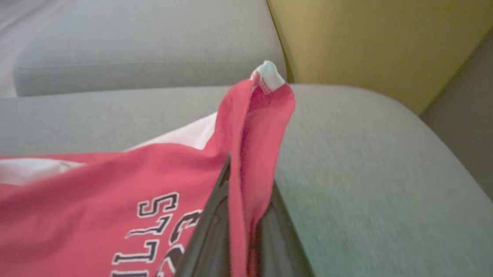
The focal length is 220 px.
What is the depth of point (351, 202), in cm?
18.2
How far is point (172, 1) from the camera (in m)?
0.520
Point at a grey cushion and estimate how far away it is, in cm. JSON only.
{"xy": [169, 27], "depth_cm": 43.7}
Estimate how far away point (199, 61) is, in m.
0.400
